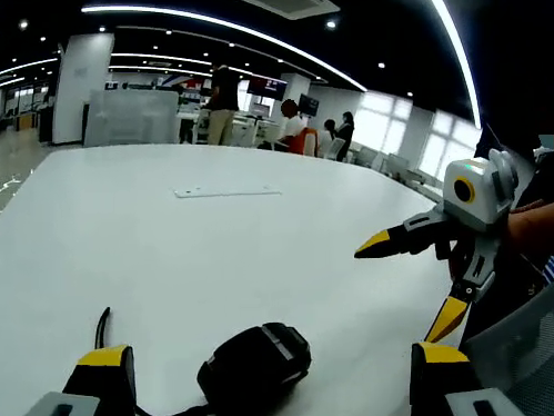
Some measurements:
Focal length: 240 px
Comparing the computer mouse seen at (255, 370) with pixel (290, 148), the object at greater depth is pixel (290, 148).
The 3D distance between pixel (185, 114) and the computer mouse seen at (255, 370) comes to 153.6 inches.
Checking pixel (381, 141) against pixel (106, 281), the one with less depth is pixel (106, 281).
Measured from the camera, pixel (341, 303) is 12.0 inches away.
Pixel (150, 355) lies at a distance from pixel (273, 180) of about 26.0 inches.
